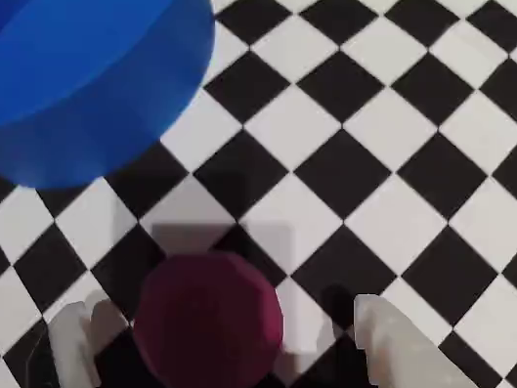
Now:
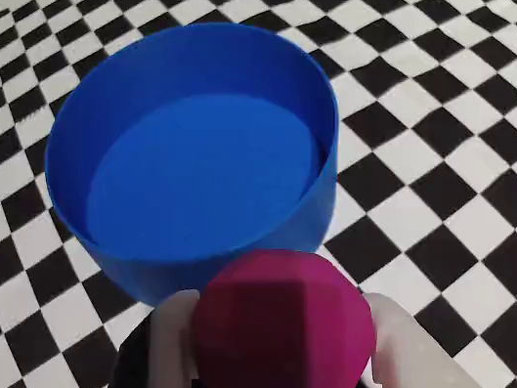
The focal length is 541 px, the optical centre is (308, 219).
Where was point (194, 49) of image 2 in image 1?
out of view
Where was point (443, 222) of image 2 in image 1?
[339, 50]
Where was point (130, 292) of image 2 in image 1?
[6, 178]
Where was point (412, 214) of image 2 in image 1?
[303, 46]
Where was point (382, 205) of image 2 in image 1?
[267, 41]
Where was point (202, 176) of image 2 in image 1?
[78, 46]
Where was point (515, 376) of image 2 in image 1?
[447, 220]
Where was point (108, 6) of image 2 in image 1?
out of view
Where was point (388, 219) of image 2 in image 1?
[274, 54]
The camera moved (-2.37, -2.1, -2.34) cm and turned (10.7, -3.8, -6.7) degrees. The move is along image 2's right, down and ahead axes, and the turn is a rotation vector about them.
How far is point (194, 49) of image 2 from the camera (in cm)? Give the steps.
In image 1: out of view, so can't triangulate
Depth by eye ~ 19.9 cm
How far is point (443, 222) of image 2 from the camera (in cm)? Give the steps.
In image 1: (339, 50)
Lens distortion: too large to triangulate
Depth by eye ~ 19.0 cm
